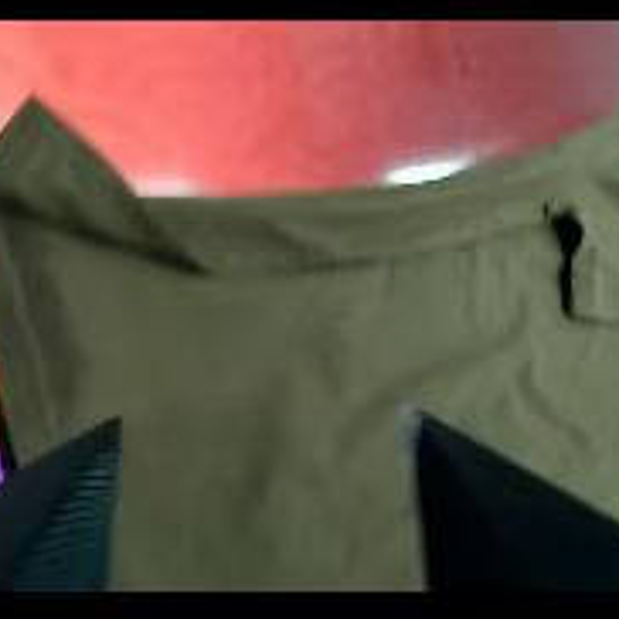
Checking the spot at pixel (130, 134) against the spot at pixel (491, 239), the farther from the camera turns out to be the spot at pixel (491, 239).
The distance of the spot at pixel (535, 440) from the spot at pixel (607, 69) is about 28.8 cm.
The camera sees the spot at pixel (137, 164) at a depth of 36.0 cm.
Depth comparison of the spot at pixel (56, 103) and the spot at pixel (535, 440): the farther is the spot at pixel (535, 440).
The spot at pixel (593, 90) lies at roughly 58.9 cm from the camera.
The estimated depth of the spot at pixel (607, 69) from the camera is 60.1 cm.
